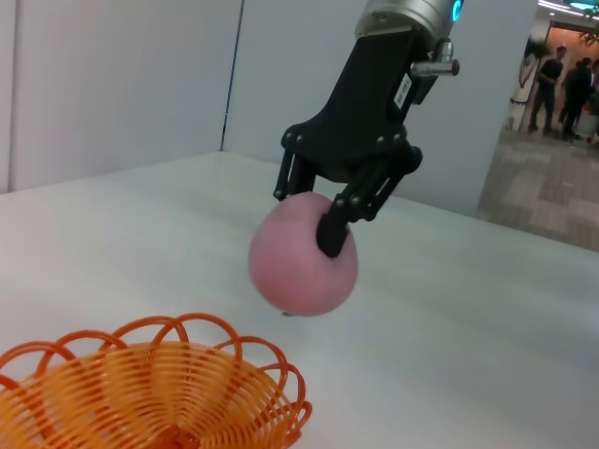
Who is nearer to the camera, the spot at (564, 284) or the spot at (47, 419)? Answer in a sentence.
The spot at (47, 419) is closest.

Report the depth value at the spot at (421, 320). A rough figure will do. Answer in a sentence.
Its depth is about 47 centimetres.

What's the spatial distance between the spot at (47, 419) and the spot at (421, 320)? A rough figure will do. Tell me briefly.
About 29 centimetres apart.

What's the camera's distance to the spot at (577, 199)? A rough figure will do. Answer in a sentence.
It's roughly 282 centimetres from the lens.

